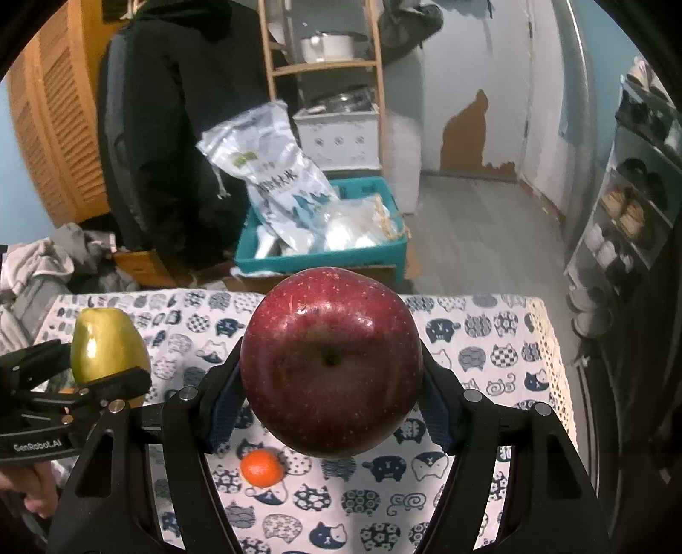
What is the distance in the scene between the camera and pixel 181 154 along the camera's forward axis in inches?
19.92

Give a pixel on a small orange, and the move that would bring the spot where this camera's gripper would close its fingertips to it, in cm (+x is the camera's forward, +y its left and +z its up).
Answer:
(261, 468), offset (8.3, 7.1, -16.2)

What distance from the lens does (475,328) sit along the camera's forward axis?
1.034ft

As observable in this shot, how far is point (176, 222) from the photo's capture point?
0.60 metres

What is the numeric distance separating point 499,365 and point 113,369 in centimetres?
40.2

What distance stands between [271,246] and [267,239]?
25mm

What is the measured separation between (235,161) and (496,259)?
995 millimetres

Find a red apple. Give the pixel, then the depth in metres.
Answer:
[331,362], 0.076 metres

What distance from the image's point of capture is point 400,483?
8.46 inches

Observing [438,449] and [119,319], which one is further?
[438,449]

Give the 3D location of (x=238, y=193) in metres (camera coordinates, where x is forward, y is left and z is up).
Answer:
(0.587, 0.218, 0.198)

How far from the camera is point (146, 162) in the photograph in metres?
0.45

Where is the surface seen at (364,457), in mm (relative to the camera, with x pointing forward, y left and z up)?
(246, -40, -207)

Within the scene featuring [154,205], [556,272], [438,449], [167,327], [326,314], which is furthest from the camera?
[556,272]

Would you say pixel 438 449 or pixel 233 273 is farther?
pixel 233 273

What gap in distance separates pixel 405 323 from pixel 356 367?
0.02 metres

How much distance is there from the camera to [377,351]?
0.08 m

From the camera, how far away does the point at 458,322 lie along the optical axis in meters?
0.32

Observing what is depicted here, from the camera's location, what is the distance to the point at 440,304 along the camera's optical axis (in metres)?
0.35
